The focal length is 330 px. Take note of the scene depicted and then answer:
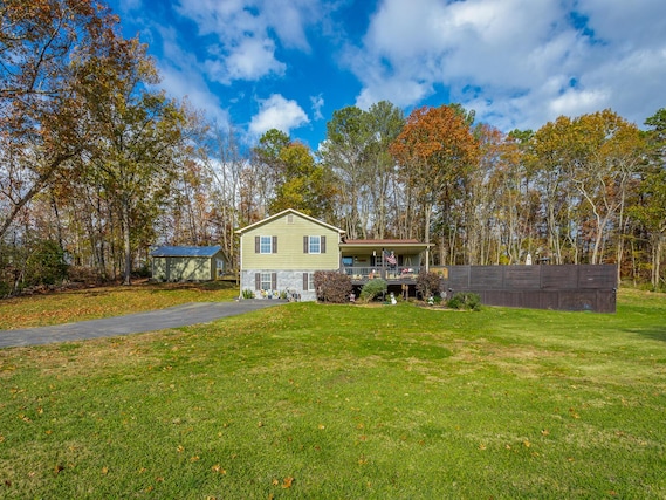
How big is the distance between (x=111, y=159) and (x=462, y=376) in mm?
23882

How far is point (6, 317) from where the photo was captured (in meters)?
11.0

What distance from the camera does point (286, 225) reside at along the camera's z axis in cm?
1968

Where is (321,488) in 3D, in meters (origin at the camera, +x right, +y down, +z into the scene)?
(-0.10, 2.01, 2.78)

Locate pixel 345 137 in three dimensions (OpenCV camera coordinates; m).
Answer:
(1.18, -10.78, 31.64)

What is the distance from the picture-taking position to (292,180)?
102ft

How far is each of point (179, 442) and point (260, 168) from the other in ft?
105

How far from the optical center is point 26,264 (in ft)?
60.6

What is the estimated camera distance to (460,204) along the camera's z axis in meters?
33.7

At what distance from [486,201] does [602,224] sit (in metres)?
8.70

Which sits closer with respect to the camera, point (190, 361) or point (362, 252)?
point (190, 361)

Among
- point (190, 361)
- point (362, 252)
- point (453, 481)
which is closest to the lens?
point (453, 481)

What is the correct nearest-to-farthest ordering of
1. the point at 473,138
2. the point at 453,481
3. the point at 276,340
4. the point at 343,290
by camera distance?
the point at 453,481 → the point at 276,340 → the point at 343,290 → the point at 473,138

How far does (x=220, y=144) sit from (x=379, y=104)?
49.7 ft

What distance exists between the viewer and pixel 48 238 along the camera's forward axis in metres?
22.9

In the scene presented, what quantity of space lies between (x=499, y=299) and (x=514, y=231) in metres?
19.8

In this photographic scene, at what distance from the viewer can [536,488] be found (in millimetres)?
2836

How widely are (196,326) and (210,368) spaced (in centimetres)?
515

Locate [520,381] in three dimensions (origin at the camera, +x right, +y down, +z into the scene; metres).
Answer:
(3.06, 2.15, 5.52)

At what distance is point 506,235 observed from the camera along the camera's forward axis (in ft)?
116

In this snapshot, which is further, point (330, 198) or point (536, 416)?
point (330, 198)

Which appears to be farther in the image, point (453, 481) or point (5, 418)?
point (5, 418)

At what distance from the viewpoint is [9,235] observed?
1855cm
